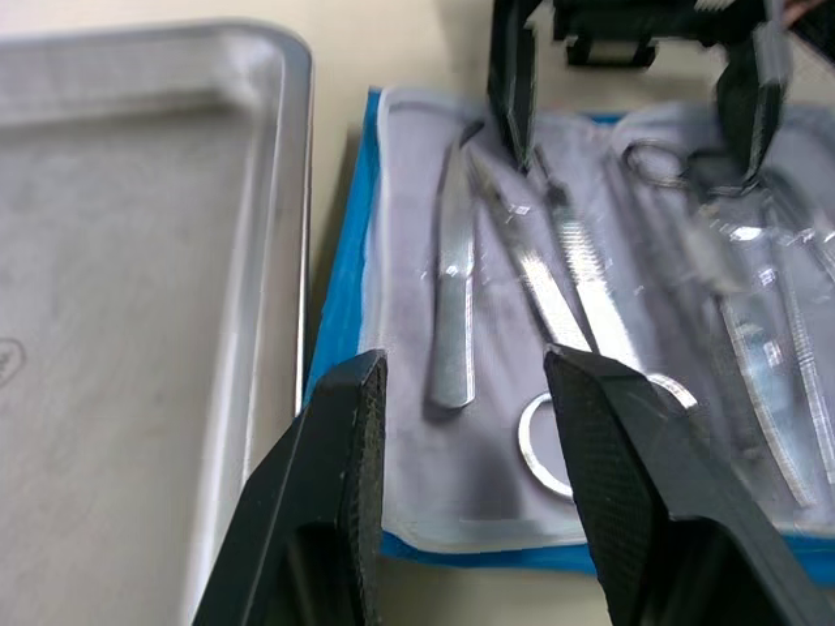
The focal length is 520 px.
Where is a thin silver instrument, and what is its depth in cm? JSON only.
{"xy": [453, 371], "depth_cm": 13.0}
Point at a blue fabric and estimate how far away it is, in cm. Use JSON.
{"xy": [337, 342], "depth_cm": 12.6}
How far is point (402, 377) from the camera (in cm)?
13.0
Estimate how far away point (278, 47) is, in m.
0.213
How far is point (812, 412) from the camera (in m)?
0.123
